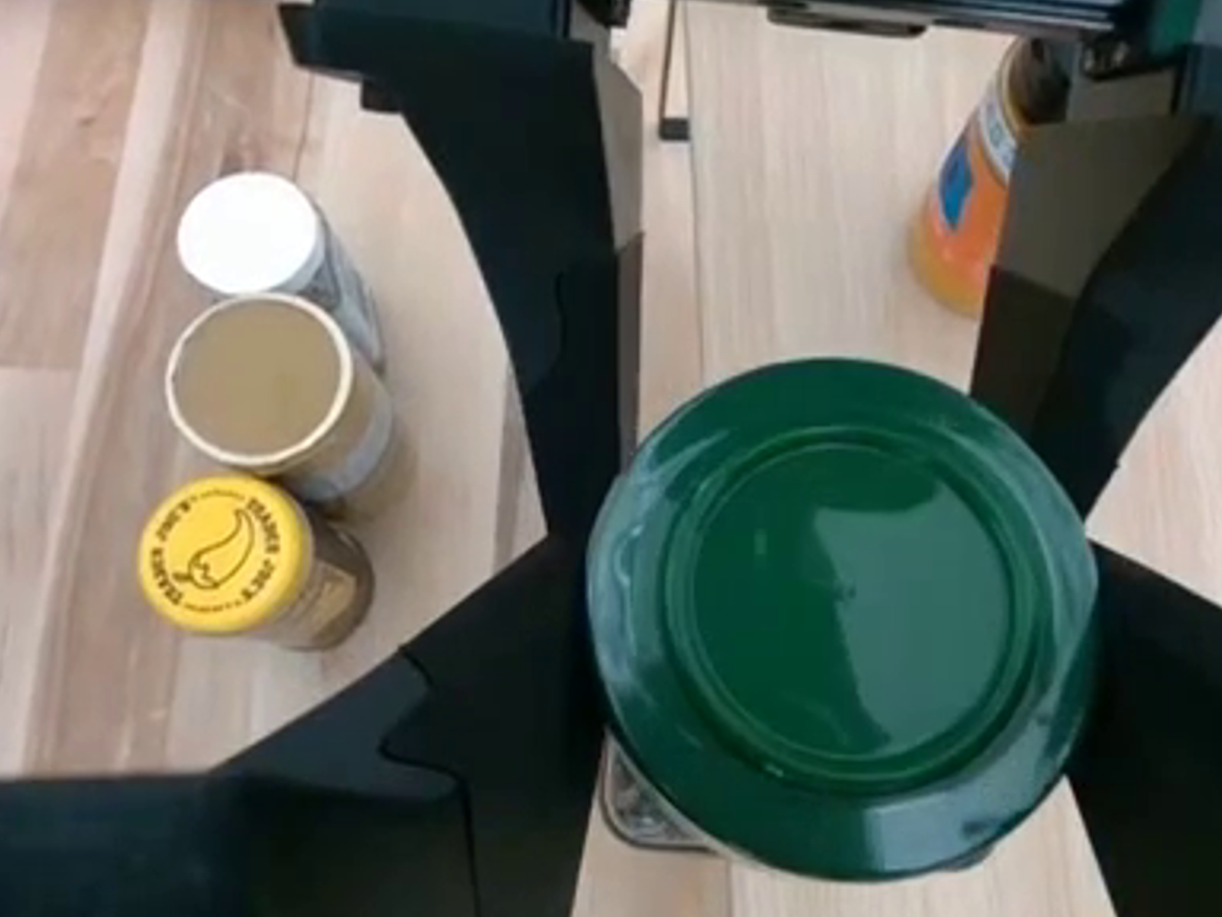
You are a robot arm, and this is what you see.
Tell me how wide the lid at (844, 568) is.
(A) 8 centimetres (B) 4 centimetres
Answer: B
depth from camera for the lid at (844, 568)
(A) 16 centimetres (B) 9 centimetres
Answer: B
